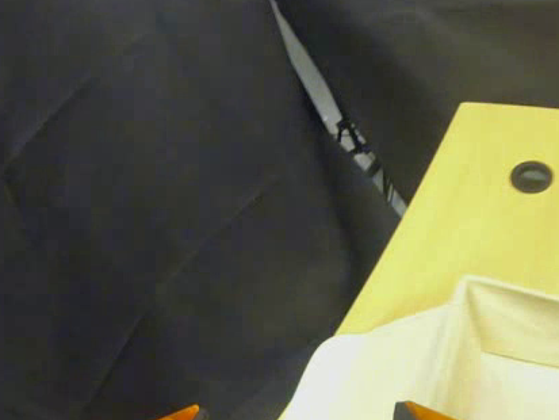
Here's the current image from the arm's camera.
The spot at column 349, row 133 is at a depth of 1.012m.
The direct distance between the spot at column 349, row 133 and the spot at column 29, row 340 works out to 0.825m.
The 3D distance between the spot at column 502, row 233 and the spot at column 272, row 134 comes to 0.488m.
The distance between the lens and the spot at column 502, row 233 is 0.479m.
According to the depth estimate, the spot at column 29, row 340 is 0.605m from the camera.
